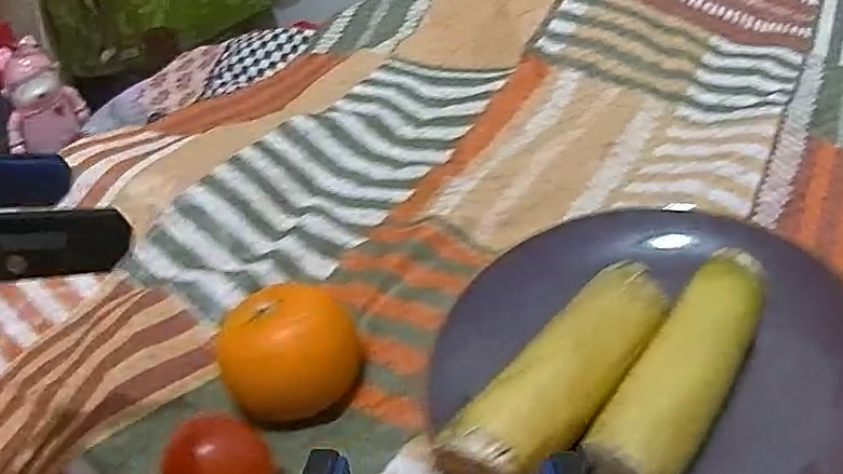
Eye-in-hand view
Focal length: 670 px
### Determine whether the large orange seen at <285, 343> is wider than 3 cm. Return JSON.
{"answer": true}

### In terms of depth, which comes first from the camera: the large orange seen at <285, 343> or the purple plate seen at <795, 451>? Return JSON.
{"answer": "purple plate"}

